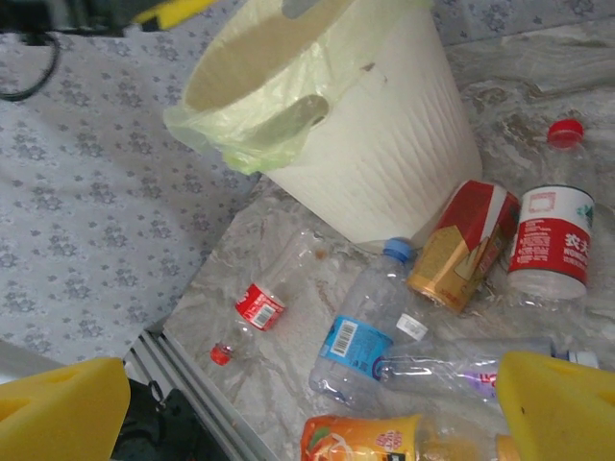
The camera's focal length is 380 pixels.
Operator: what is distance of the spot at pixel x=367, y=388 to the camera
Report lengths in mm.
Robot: That's 385 mm.
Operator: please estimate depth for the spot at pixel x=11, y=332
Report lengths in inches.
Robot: 25.4 in, roughly.
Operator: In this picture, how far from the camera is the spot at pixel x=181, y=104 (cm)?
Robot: Maybe 39.3 cm.
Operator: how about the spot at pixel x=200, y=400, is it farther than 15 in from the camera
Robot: yep
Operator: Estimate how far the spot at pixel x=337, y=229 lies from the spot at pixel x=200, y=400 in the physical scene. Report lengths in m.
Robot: It comes to 0.355 m.
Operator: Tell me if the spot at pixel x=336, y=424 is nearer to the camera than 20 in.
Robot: yep
